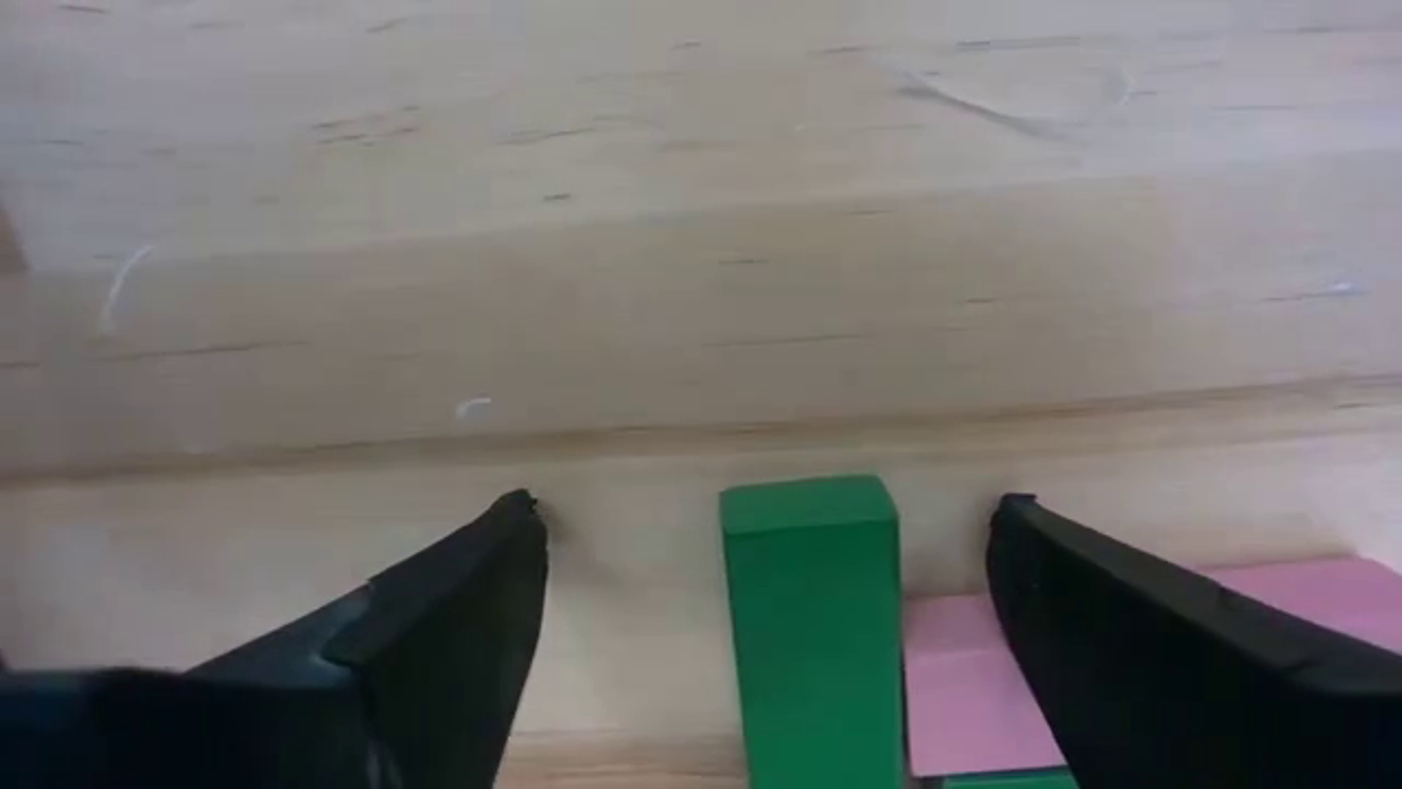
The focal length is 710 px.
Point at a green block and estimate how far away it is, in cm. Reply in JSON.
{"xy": [811, 529], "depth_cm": 9.7}
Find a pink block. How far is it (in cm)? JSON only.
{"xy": [975, 724], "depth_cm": 10.4}
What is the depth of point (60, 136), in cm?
9.4
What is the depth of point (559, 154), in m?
0.09
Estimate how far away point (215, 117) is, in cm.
9.3
